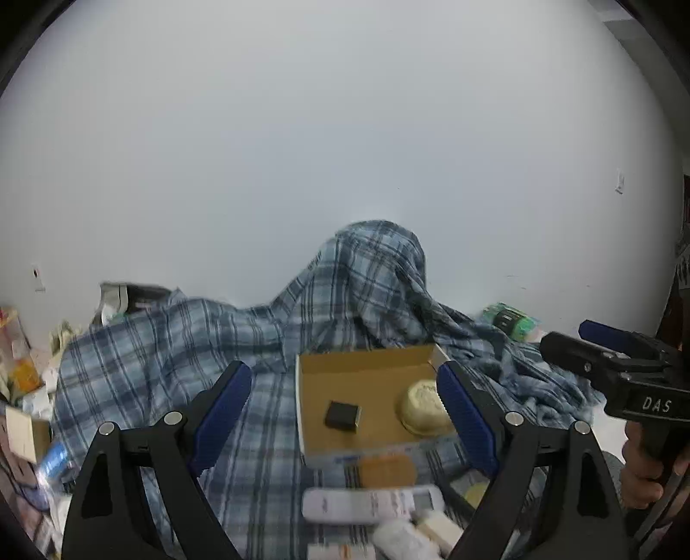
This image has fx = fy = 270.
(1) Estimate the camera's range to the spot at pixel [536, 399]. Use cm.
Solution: 30.9 centimetres.
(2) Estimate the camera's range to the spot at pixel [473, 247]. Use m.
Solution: 0.572 metres.
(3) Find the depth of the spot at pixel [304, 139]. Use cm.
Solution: 43.0 centimetres.
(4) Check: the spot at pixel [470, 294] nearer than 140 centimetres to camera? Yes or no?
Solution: Yes.
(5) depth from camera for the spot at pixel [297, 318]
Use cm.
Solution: 38.2 centimetres.
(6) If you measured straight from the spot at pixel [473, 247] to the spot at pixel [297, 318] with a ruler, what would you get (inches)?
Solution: 17.5 inches.
